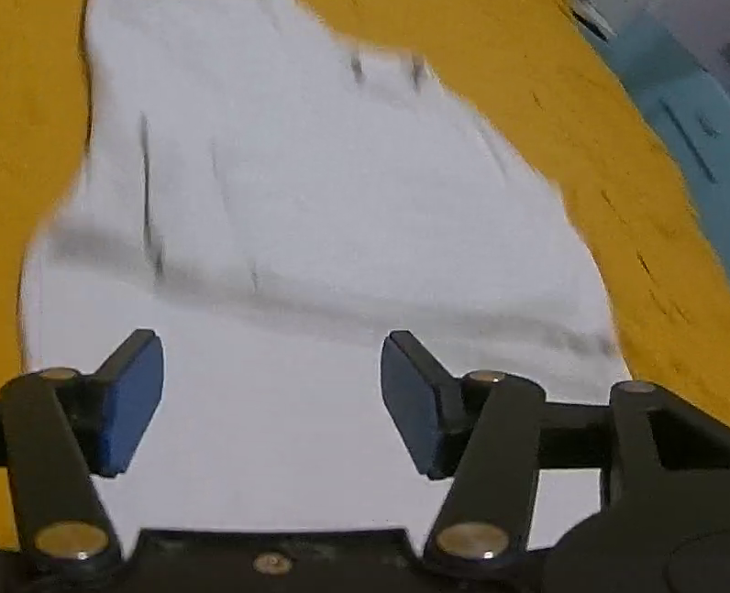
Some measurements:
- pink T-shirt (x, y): not in this picture
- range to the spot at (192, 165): 42 centimetres
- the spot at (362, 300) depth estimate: 45 centimetres
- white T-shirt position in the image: (312, 205)
